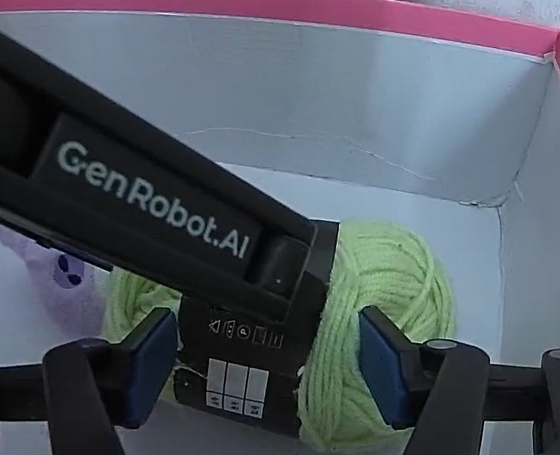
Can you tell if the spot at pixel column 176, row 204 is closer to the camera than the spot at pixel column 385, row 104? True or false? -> True
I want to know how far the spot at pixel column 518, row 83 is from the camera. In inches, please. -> Approximately 7.8 in
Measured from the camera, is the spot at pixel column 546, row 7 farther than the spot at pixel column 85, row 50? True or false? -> False
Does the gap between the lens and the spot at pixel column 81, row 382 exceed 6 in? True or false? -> False
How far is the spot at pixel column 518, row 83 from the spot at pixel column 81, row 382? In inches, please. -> Approximately 7.4 in
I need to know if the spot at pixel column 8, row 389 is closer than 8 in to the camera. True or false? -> True
